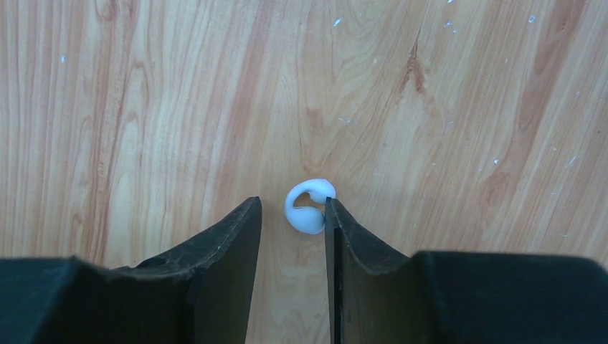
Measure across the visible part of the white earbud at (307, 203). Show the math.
True size ~ 2.8 cm
Endpoints: (298, 230), (317, 178)
Size in pixels = sqrt((317 - 298)**2 + (230 - 178)**2) = 55 px
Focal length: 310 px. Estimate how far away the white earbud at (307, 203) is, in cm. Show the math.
Distance = focal length * true size / size in pixels = 310 * 2.8 / 55 = 15.8 cm
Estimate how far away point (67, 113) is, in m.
0.15
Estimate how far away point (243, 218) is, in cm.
11.6
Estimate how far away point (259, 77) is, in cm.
14.7
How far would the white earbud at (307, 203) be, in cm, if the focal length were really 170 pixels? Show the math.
Distance = focal length * true size / size in pixels = 170 * 2.8 / 55 = 8.7 cm
